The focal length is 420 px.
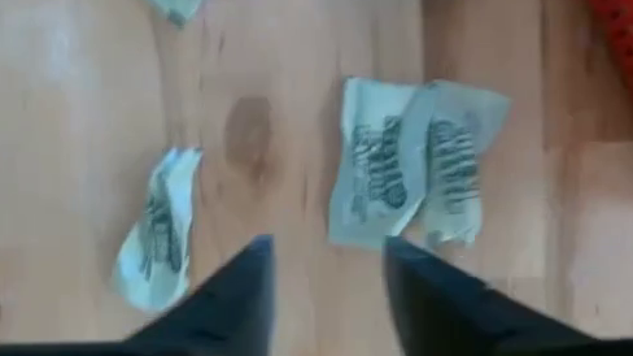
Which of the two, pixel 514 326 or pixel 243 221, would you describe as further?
pixel 243 221

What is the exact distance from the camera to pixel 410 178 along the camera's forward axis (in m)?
0.15

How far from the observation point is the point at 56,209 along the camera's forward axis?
151 mm

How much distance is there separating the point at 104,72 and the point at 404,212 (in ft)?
0.40

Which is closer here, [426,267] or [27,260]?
[426,267]

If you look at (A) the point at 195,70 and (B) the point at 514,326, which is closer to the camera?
(B) the point at 514,326

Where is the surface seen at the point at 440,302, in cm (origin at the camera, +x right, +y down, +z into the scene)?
(2.1, 2.2, 7.5)

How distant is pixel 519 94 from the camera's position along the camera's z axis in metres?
0.16

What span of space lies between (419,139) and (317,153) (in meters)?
0.04

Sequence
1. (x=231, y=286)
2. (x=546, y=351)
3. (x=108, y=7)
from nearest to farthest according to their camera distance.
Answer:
(x=546, y=351)
(x=231, y=286)
(x=108, y=7)

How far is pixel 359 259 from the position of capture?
158 mm

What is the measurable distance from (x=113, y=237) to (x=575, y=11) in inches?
7.49

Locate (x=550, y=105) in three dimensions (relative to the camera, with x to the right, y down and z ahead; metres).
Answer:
(0.087, -0.027, 0.161)

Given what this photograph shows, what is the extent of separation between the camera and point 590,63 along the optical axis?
6.33 inches

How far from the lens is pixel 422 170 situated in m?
0.15

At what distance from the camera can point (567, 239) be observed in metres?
0.16

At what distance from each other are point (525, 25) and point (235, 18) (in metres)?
0.11

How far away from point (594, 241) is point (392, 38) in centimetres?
10.8

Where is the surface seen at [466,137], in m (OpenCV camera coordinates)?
(0.055, -0.015, 0.158)

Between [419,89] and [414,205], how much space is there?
0.04 meters

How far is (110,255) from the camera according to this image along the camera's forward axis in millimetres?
153

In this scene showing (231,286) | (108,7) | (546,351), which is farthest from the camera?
(108,7)

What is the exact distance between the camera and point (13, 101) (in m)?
0.15
